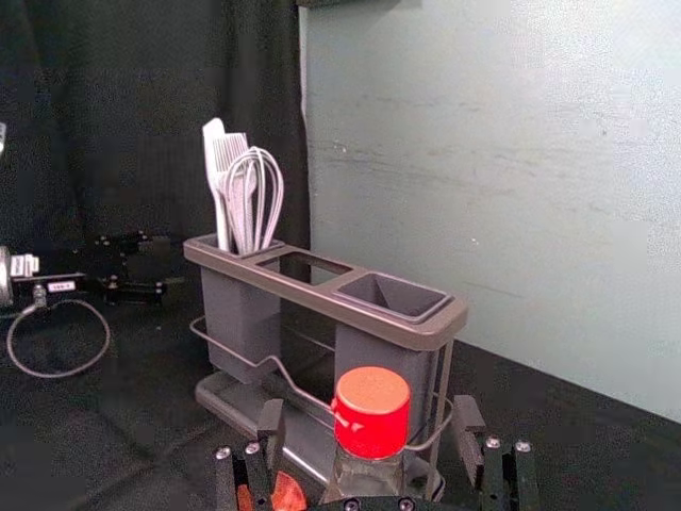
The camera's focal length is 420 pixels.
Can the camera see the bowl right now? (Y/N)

N

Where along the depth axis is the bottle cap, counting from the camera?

5.9 in

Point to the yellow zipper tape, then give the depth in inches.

Yellow zipper tape not found

